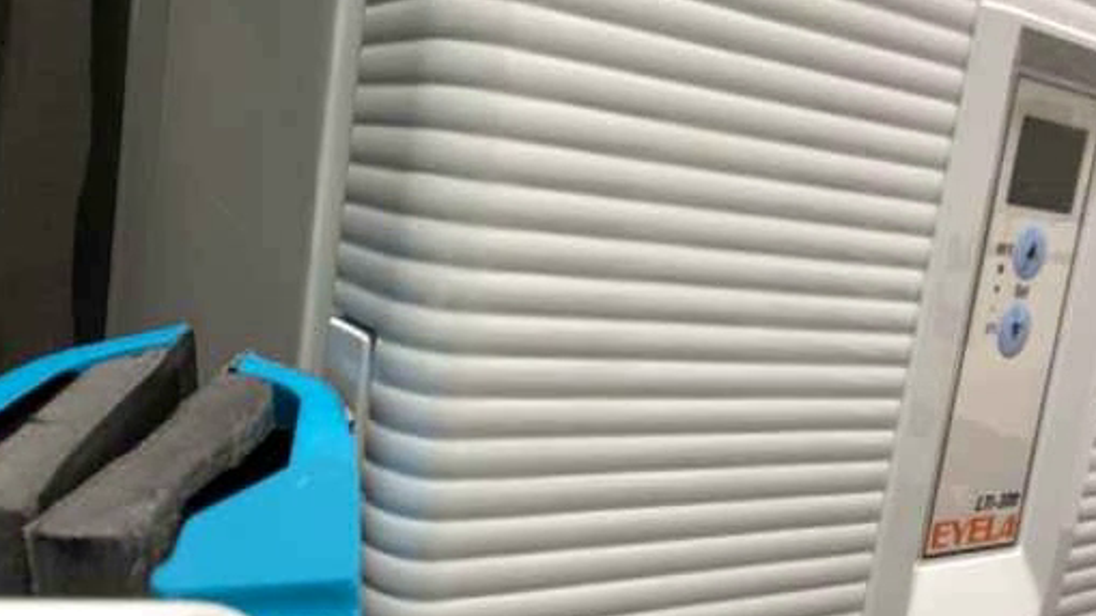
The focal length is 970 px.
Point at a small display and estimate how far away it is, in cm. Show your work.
Position in the image: (1049, 158)
Edge pixels: (1039, 207), (1056, 122)
Apparent size = √((1056 - 1039)² + (207 - 122)²) = 87 px
Real size ≈ 2.0 cm
Distance from the camera = focal length · real size / apparent size = 970 · 2.0 / 87 = 22.3 cm
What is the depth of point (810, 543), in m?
0.207
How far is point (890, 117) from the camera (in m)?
0.196
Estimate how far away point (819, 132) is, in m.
0.187
